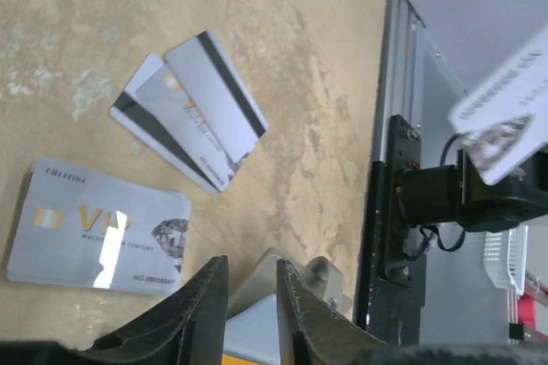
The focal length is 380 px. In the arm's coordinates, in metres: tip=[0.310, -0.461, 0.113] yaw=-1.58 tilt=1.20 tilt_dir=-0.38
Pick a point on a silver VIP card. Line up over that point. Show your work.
Silver VIP card: pixel (101, 228)
Going straight down, the gripper lands at: (150, 269)
Offset right in the image: about -0.029 m
Offset up in the image: about 0.020 m
Image right, in the arm's axes = (cos(yaw), sin(yaw)) = (cos(-1.58), sin(-1.58)) = (-0.009, -1.000)
Image up, in the arm's axes = (-sin(yaw), cos(yaw)) = (1.000, -0.009)
Move = offset right * image right + offset up * image up = -0.029 * (-0.009, -1.000) + 0.020 * (1.000, -0.009) = (0.020, 0.029) m
Goal = tip + move = (0.310, -0.461) + (0.020, 0.029) = (0.330, -0.432) m
Distance to move = sqrt(0.020^2 + 0.029^2) = 0.035 m
Lined up before moving (within 0.02 m)? 0.035 >= 0.02, so no
